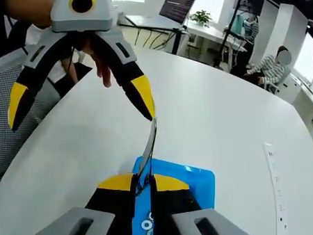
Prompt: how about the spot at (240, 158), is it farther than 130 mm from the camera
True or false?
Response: True

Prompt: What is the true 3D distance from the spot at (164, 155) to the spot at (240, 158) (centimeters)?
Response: Roughly 19.1 cm in a straight line.

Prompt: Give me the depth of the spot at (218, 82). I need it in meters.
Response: 0.564 m from the camera.

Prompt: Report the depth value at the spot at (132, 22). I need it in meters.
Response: Maybe 0.639 m.

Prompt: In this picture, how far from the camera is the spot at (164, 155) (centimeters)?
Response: That's 27.2 cm.

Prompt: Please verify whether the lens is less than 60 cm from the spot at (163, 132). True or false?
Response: True

